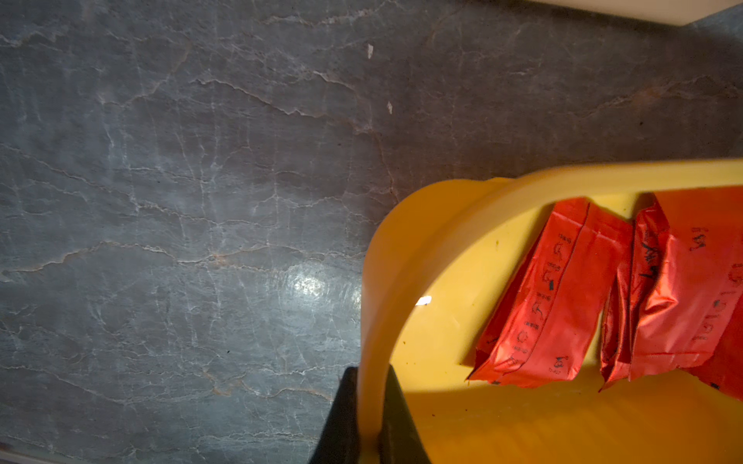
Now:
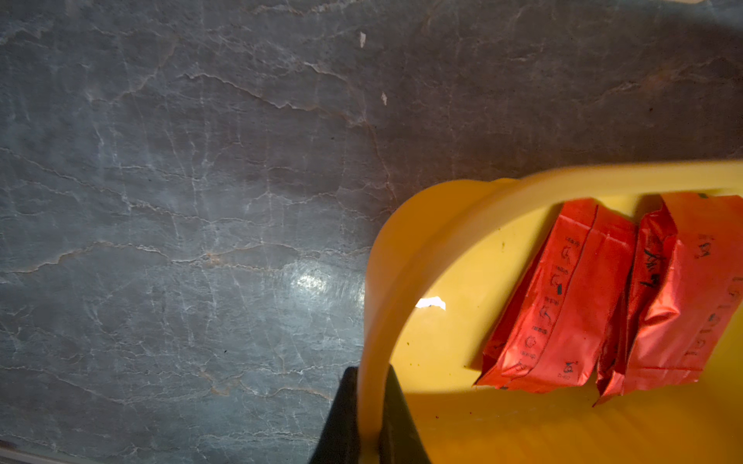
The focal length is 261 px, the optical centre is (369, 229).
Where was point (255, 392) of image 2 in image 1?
[257, 393]
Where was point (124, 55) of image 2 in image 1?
[138, 60]
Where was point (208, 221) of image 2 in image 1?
[215, 223]
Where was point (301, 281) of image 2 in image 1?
[305, 282]
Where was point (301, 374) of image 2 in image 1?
[303, 374]
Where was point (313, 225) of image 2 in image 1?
[318, 228]
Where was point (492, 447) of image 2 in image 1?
[490, 445]
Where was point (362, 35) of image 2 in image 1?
[370, 47]
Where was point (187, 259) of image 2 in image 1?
[193, 260]
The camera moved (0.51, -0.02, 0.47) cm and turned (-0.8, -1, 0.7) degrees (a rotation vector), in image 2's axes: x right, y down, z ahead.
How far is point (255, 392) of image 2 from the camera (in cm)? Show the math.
Match in image 1: (257, 393)
Lens distortion: small, but non-square pixels can throw off triangulation
Estimated depth ≈ 19.1 cm
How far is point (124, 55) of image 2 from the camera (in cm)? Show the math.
Match in image 1: (138, 60)
Lens distortion: small, but non-square pixels can throw off triangulation
Estimated depth ≈ 13.7 cm
